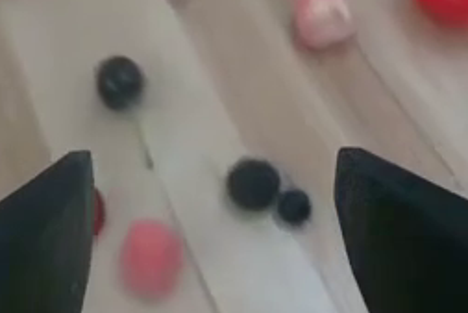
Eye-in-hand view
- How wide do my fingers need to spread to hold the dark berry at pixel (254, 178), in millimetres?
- roughly 22 mm
